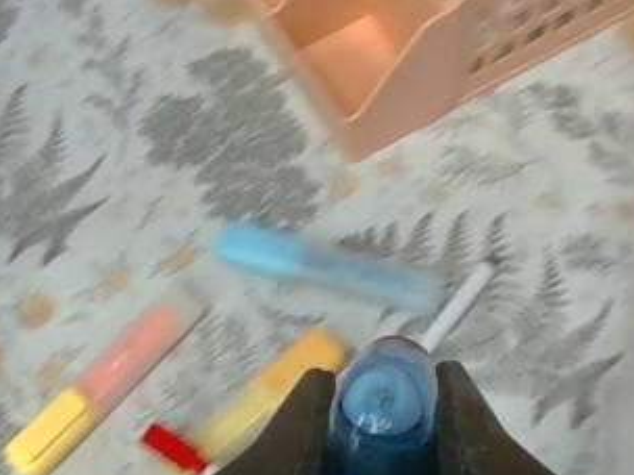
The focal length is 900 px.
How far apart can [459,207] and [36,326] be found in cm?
23.0

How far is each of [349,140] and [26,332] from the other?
19.4 cm

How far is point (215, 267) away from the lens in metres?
0.480

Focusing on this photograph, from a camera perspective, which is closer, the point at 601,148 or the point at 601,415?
the point at 601,415

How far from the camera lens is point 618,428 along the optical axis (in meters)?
0.421

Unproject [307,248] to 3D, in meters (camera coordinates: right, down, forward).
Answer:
(-0.004, 0.006, 0.461)

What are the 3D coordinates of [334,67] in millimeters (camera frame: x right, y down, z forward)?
(11, -98, 525)

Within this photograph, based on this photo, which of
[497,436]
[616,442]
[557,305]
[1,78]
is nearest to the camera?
[497,436]

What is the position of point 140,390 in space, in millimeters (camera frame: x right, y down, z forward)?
(-87, 77, 455)

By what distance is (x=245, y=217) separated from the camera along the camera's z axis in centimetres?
49.1

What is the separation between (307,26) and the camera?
20.42 inches

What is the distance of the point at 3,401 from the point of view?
0.460 m

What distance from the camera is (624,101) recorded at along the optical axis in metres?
0.500

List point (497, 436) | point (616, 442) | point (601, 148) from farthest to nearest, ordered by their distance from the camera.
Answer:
1. point (601, 148)
2. point (616, 442)
3. point (497, 436)

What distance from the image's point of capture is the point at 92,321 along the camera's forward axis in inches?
18.64

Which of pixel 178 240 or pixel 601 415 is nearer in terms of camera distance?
pixel 601 415

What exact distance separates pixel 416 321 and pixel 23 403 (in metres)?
0.200

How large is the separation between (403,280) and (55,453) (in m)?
0.186

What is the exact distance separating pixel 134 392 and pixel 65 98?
7.30 inches

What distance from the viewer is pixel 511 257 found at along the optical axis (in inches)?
18.31

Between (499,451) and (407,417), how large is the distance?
0.012 metres

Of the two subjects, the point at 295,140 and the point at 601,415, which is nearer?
the point at 601,415

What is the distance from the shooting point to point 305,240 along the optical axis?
1.520 feet
